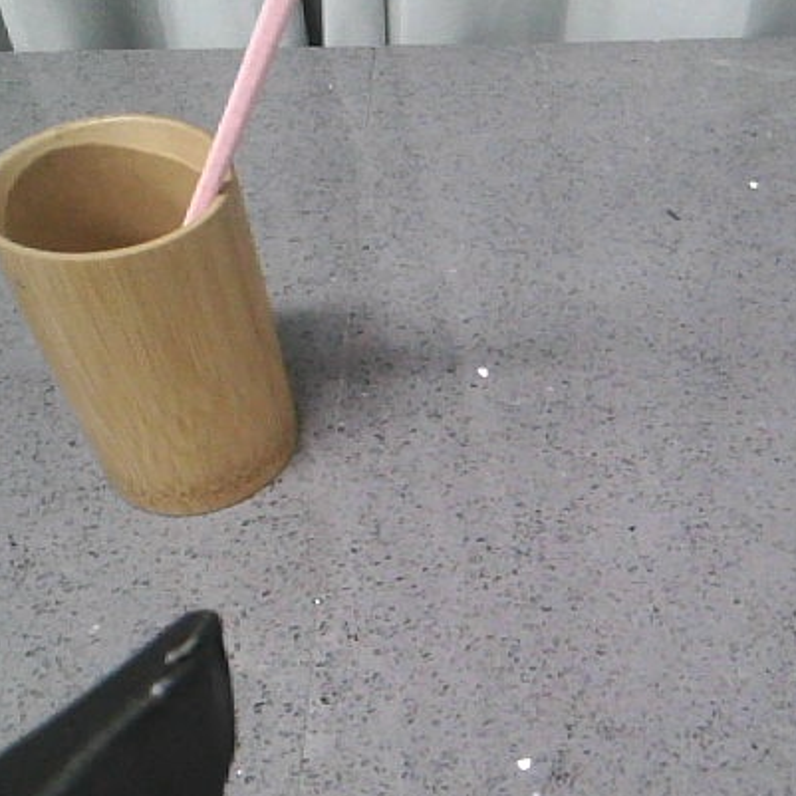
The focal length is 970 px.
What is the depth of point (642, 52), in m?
0.63
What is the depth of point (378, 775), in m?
0.32
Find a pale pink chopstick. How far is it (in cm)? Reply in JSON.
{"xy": [239, 96], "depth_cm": 28.5}
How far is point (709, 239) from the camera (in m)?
0.50
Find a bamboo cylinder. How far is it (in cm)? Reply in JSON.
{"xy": [147, 310], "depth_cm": 30.5}
